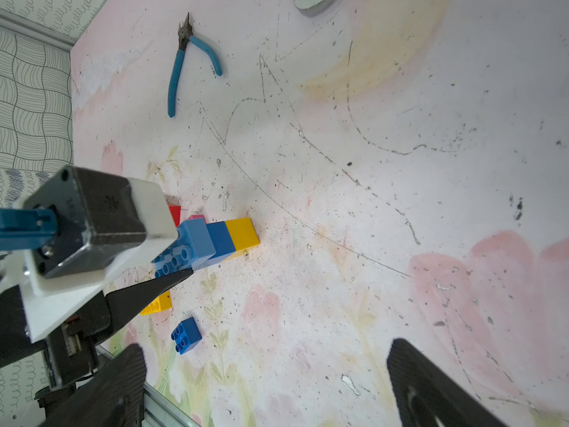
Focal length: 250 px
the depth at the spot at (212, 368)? 0.331 meters.
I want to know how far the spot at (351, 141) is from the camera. 0.223 meters.
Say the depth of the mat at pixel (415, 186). 0.197 meters.
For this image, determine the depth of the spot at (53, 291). 0.088 meters.
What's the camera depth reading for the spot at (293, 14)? 0.252 meters.
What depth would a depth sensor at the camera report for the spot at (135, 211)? 0.102 meters.
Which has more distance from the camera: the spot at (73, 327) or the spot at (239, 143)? The spot at (239, 143).
